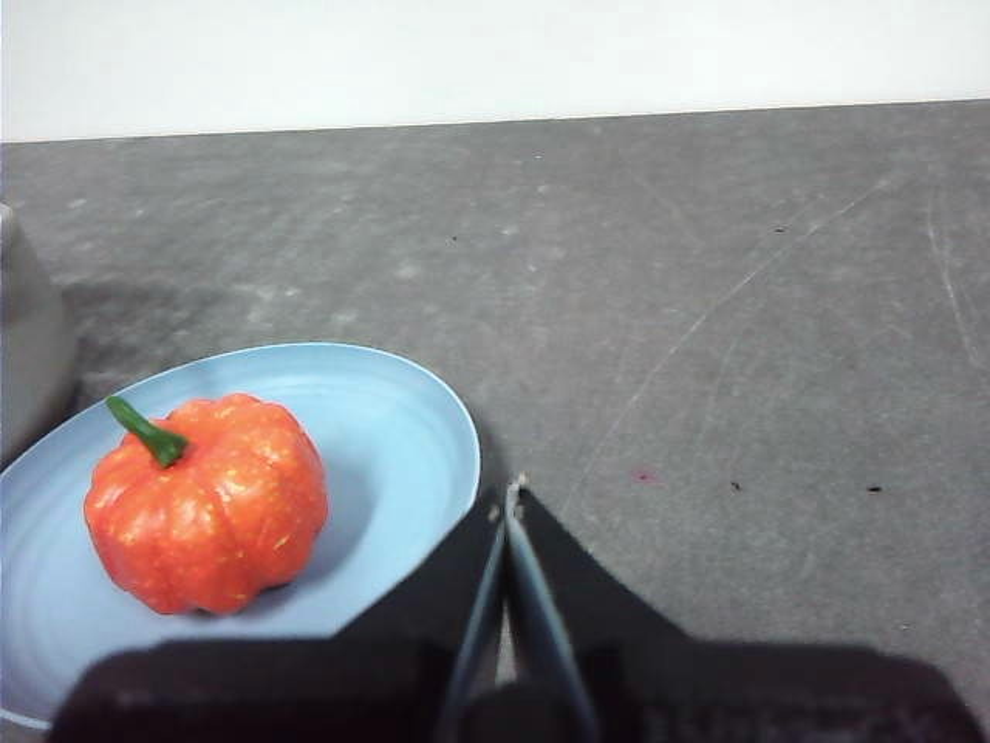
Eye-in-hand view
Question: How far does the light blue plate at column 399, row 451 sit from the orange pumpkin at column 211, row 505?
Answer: 10.1 cm

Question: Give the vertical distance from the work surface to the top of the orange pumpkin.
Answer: 6.5 cm

